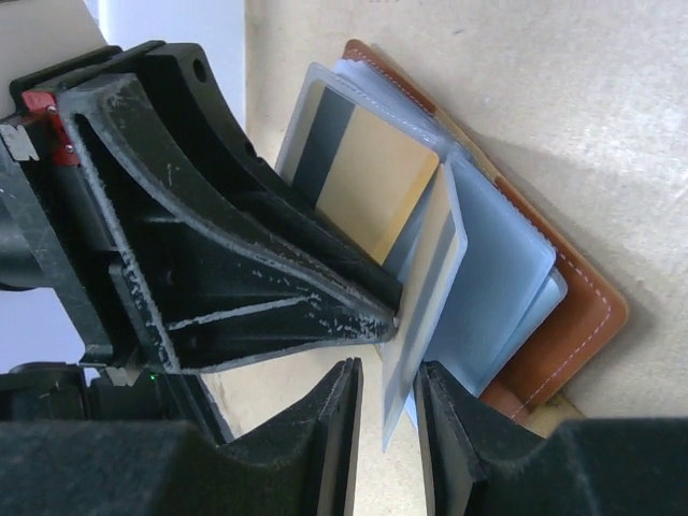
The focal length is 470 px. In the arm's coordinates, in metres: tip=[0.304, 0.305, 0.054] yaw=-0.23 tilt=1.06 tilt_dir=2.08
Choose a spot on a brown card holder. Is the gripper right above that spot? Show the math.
Brown card holder: at (587, 317)
Where the gripper would land: (472, 327)
Gap right in the picture ≈ 0.048 m
Gap up in the picture ≈ 0.013 m
Picture right, in the arm's axes = (cos(yaw), sin(yaw)) = (cos(-0.23), sin(-0.23)) = (0.974, -0.228)
Picture up, in the arm's axes = (-sin(yaw), cos(yaw)) = (0.228, 0.974)
Move = gap right · picture right + gap up · picture up = 0.048 · (0.974, -0.228) + 0.013 · (0.228, 0.974) = (0.050, 0.002) m
Goal = tip + move = (0.304, 0.305) + (0.050, 0.002) = (0.354, 0.307) m
Length of the move = √(0.050² + 0.002²) = 0.050 m
Lined up (within 0.02 m)? 0.050 ≥ 0.02, so no
